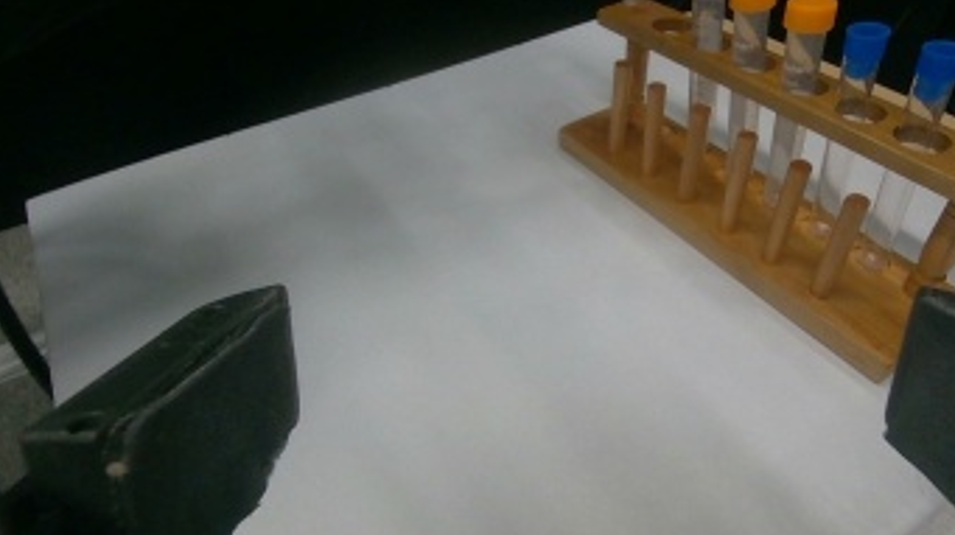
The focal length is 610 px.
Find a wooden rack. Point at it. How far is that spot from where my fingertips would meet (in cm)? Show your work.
Where the fingertips would meet: at (576, 309), depth ≈ 11.2 cm
Wooden rack: at (695, 183), depth ≈ 33.3 cm
Forward = object depth - fingertip depth = 33.3 - 11.2 = 22.1 cm
Right of the fingertips ≈ 8.3 cm
Down from the fingertips ≈ -5.6 cm
Straight-line distance = sqrt(forward^2 + right^2 + down^2) = sqrt(22.1^2 + 8.3^2 + (-5.6)^2) = 24.3 cm
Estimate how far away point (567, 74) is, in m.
0.490
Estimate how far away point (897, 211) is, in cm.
28.1
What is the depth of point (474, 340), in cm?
29.6
